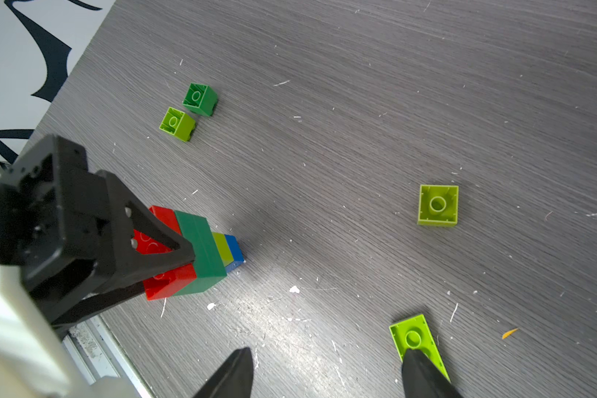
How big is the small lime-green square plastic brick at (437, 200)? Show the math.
True size ≈ 3.4 cm
Edges: (437, 225), (438, 185)
Apparent size = √((438 - 437)² + (225 - 185)²) = 40 px
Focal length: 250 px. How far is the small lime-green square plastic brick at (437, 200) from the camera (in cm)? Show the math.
Depth = focal length × true size / apparent size = 250 × 3.4 / 40 = 21.2 cm
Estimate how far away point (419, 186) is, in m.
0.248
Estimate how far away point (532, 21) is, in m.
0.248
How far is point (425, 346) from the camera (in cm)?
21.1
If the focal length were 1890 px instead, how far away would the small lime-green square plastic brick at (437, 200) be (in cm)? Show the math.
Depth = focal length × true size / apparent size = 1890 × 3.4 / 40 = 160.7 cm
